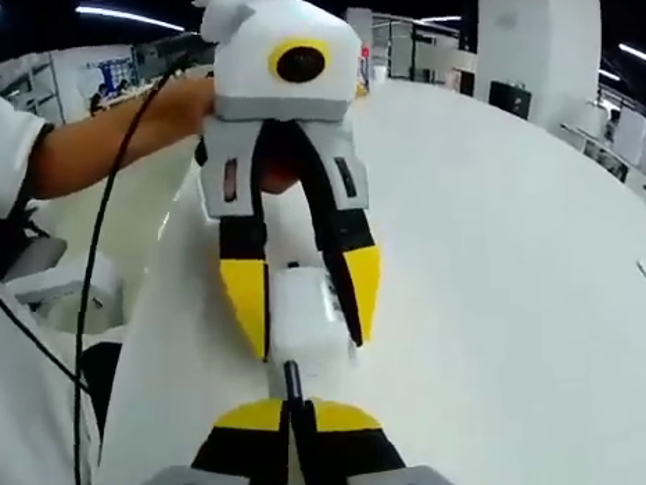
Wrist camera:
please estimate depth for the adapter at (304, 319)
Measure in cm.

13.0

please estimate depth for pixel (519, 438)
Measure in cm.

10.3

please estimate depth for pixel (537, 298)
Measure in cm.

18.4

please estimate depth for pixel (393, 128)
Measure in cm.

53.1

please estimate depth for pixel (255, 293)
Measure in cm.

13.1

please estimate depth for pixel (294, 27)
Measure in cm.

10.7

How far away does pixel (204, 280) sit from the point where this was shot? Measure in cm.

19.4

